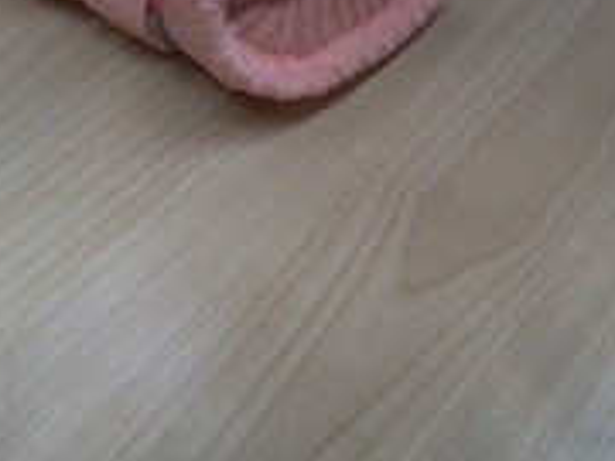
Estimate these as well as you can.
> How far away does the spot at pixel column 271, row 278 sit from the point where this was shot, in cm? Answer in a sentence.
The camera sees the spot at pixel column 271, row 278 at a depth of 14.6 cm.
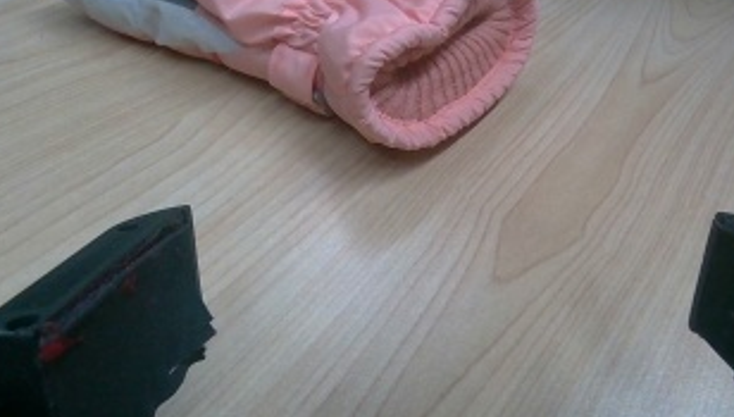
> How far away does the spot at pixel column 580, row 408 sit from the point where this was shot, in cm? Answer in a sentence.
The camera sees the spot at pixel column 580, row 408 at a depth of 11.8 cm.
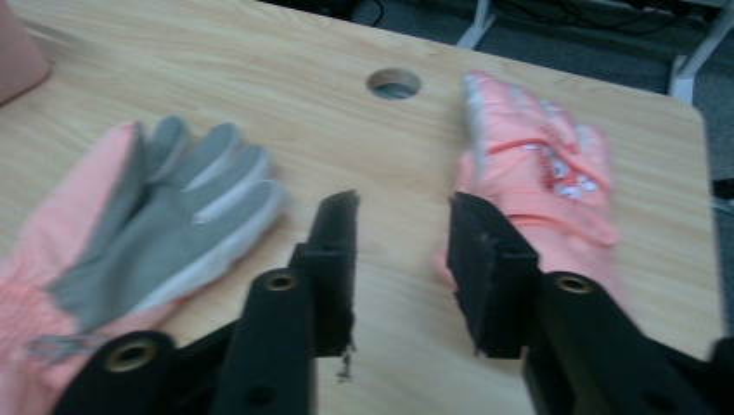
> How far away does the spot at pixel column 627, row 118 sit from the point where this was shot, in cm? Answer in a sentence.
The camera sees the spot at pixel column 627, row 118 at a depth of 30.8 cm.
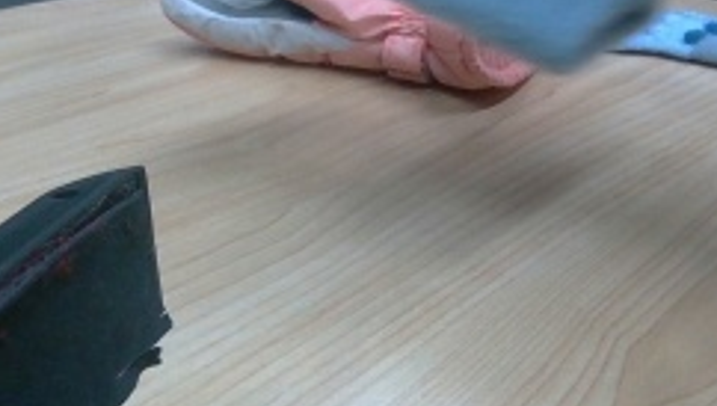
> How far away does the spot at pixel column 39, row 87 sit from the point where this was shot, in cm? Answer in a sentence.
The camera sees the spot at pixel column 39, row 87 at a depth of 34.2 cm.
